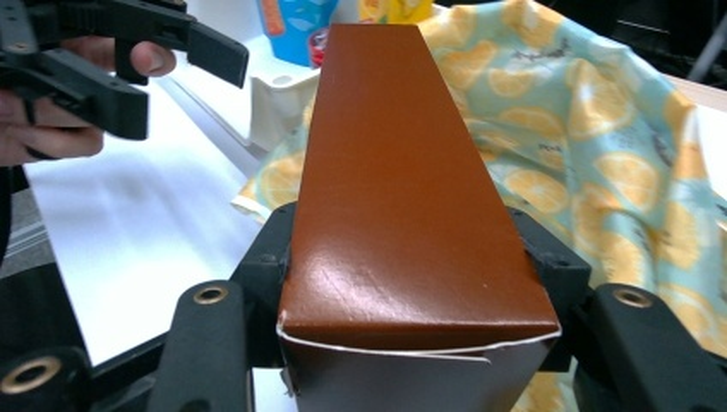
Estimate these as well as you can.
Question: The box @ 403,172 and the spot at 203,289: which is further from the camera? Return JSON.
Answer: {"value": "box @ 403,172"}

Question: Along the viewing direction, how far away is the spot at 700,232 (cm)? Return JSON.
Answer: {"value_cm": 14.7}

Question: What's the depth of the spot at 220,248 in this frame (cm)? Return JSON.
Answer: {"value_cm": 25.8}

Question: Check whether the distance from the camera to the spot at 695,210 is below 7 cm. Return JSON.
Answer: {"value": false}

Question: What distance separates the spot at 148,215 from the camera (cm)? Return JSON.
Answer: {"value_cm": 28.3}

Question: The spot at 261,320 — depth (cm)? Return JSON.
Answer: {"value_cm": 7.3}

